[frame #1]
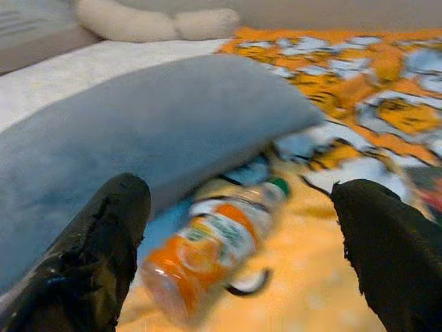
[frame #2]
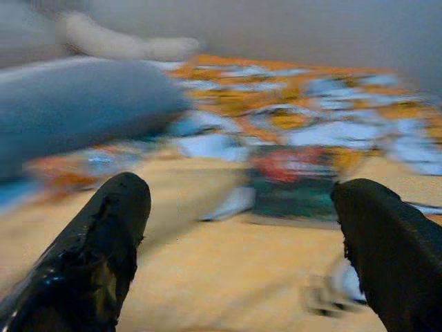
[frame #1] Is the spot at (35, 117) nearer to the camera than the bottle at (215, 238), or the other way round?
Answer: The bottle at (215, 238).
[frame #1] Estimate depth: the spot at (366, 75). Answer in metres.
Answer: 0.629 metres.
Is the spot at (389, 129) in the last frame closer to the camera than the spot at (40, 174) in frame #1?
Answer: No.
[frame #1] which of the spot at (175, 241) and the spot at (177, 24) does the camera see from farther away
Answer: The spot at (177, 24).
